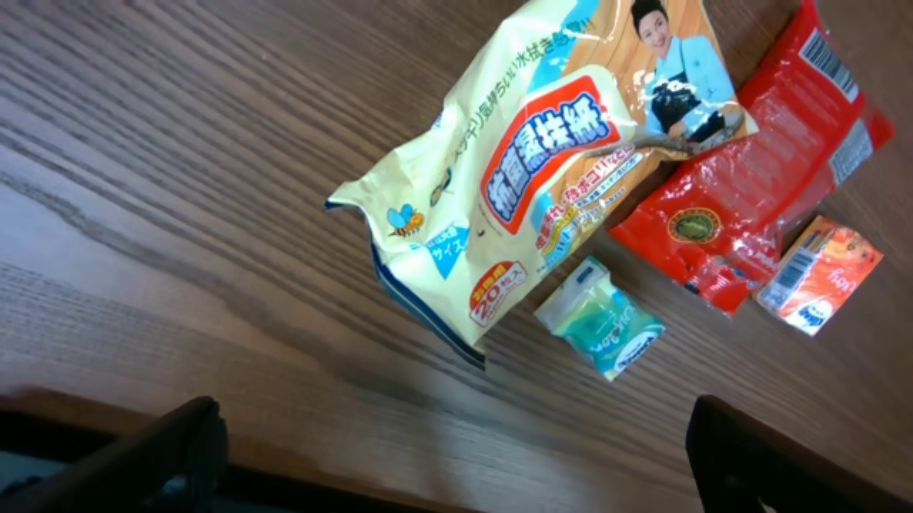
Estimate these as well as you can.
Relative to the orange packet at x=832, y=257, the gripper is on the left.
The correct sideways move for the gripper to avoid the red snack packet at x=705, y=228 is to the left.
